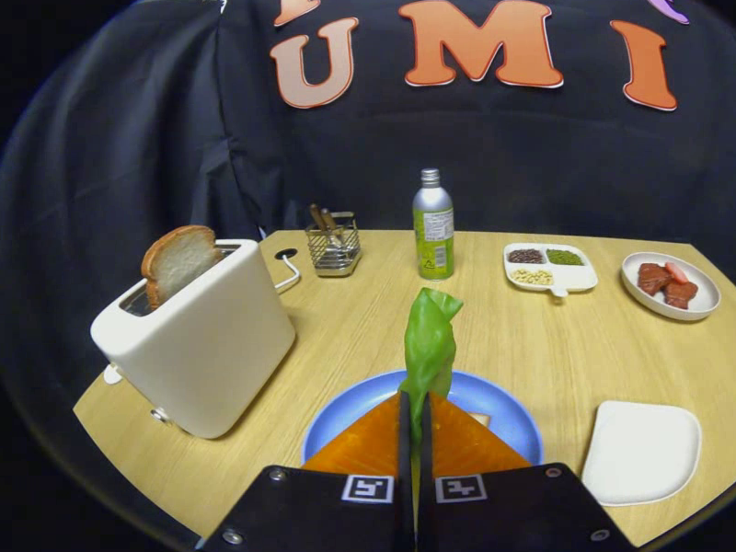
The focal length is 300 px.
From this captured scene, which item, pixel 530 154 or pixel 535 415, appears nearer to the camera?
pixel 535 415

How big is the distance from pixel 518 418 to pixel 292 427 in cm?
22.5

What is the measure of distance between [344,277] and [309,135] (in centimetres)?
52.7

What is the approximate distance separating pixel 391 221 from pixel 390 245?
18.8 cm

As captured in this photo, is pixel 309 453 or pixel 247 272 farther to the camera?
pixel 247 272

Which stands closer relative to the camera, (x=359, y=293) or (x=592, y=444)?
(x=592, y=444)

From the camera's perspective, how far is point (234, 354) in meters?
0.278

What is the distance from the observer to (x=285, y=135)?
81.3 cm

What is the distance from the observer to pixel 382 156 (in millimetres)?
717

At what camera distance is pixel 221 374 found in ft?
0.847

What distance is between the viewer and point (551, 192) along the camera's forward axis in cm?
58.7

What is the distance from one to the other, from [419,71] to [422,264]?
523mm

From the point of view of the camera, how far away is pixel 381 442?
0.096m

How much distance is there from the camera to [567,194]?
57.2cm

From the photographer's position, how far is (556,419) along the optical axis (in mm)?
224

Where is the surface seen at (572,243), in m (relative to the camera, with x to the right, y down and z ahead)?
(0.439, -0.083, 0.542)

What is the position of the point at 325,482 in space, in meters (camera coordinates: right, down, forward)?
(-0.015, 0.065, 0.064)

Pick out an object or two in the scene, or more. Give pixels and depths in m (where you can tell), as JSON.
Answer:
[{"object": "blue plate", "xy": [497, 397], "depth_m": 0.242}, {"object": "leafy greens", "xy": [431, 345]}, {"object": "white toaster", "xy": [206, 339], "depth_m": 0.244}, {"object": "green bottle", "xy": [433, 230], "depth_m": 0.447}, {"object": "wooden table", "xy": [335, 337], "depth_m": 0.400}, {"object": "wire holder", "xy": [332, 244]}]
